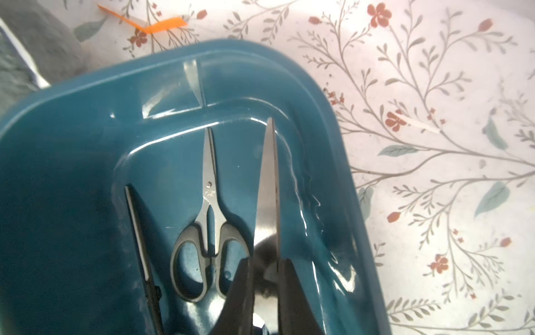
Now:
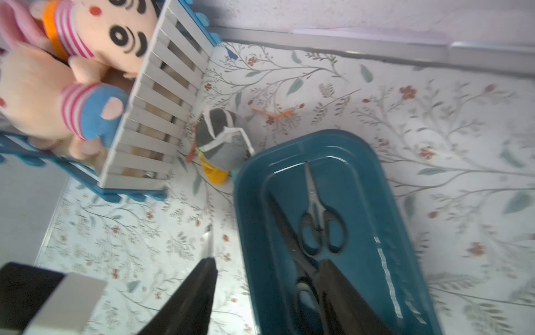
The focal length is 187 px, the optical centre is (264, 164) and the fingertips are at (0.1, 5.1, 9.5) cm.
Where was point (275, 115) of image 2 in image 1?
[149, 26]
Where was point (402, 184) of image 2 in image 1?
[357, 170]
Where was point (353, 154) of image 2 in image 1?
[289, 116]
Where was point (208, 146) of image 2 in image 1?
out of view
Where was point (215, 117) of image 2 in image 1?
out of view
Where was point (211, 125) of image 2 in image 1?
out of view
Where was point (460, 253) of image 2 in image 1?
[421, 270]
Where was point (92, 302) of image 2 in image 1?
out of view
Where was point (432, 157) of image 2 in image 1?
[401, 128]
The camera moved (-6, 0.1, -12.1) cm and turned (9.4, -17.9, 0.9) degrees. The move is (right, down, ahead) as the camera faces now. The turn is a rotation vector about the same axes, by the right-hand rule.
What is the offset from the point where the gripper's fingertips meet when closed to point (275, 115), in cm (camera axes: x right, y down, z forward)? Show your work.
Match in image 1: (149, 26)
Lens distortion: small
Without the rotation = (149, 26) rotated by (-9.4, 17.9, -0.9) degrees = (223, 82)
Parallax in x = 223 - 275 = -52 px
Pixels from centre = 223 - 264 = -41 px
Depth = (focal length · move right - pixels from centre · move ahead) / parallax = (187 · (-6) - (-41) · (-12.1)) / (-52) = (-1122 - 496.1) / (-52) = -1618.1 / (-52) = 31.1 cm
Right of the camera ≈ 1.9 cm
Down from the camera ≈ -7.7 cm
Offset = (right, down, depth) - fingertips = (1.9, -7.7, 31.1) - (0.1, 5.1, 9.5) = (1.8, -12.8, 21.6) cm
Between the fingers? no
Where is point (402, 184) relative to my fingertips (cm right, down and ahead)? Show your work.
Match in image 1: (357, 170)
Lens distortion: small
Without the rotation = (357, 170) rotated by (-9.4, 17.9, -0.9) degrees = (451, 205)
Parallax in x = 451 - 402 = 49 px
Pixels from centre = 451 - 264 = 187 px
Depth = (focal length · move right - pixels from centre · move ahead) / parallax = (187 · (-6) - 187 · (-12.1)) / 49 = (-1122 - (-2262.7)) / 49 = 1140.7 / 49 = 23.3 cm
Right of the camera = (x - centre x) · depth / focal length = (402 - 264) · 23.3 / 187 = 17.2 cm
Down from the camera = (y - centre y) · depth / focal length = (184 - 164) · 23.3 / 187 = 2.5 cm
Offset = (right, down, depth) - fingertips = (17.2, 2.5, 23.3) - (0.1, 5.1, 9.5) = (17.1, -2.6, 13.8) cm
Between the fingers? no
